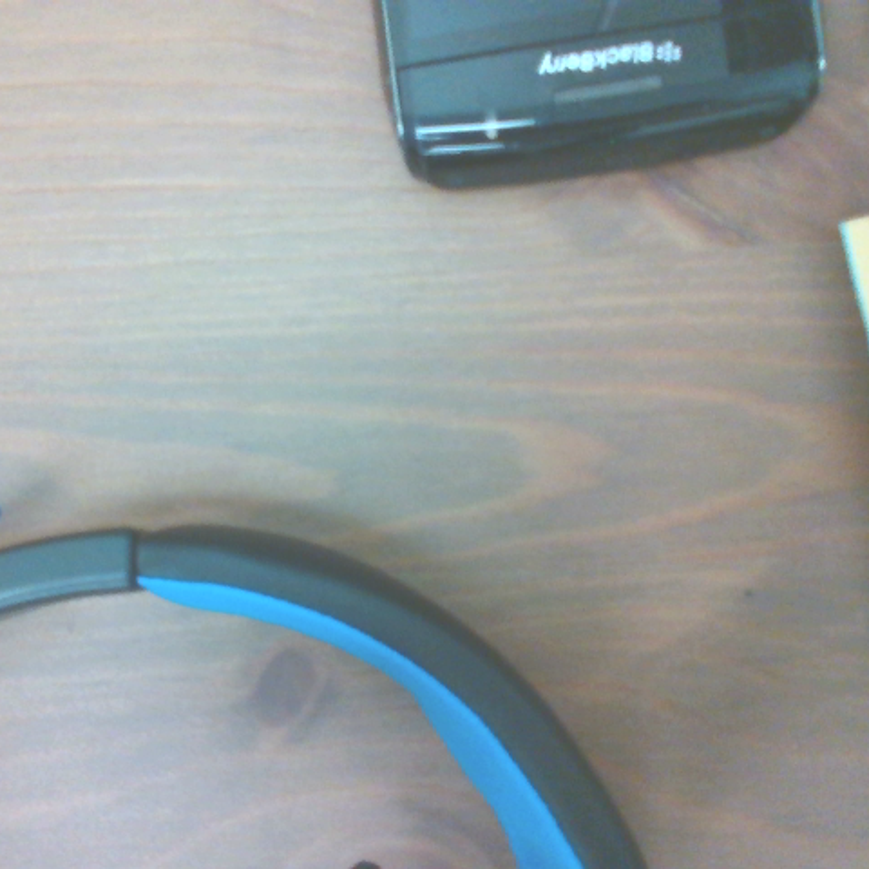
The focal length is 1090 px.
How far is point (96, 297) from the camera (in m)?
0.172
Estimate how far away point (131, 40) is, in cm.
17.2
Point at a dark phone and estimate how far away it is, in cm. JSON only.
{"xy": [513, 91], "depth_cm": 15.3}
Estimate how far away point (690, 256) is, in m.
0.163
